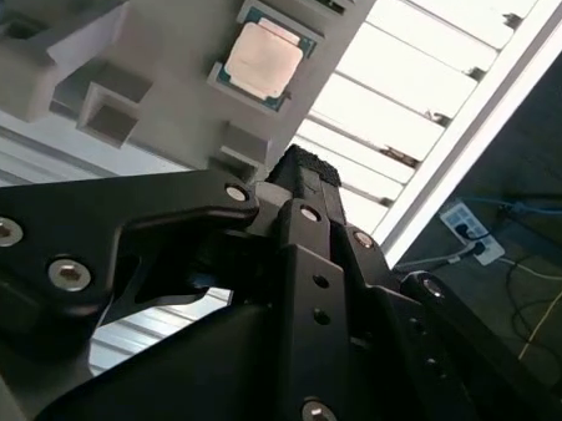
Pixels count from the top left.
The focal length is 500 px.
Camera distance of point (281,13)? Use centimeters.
roughly 31.7cm
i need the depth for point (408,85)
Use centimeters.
roughly 35.4cm
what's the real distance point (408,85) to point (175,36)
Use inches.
roughly 6.6in
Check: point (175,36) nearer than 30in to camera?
yes
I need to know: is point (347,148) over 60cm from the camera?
no
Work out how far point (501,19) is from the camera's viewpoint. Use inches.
roughly 12.9in
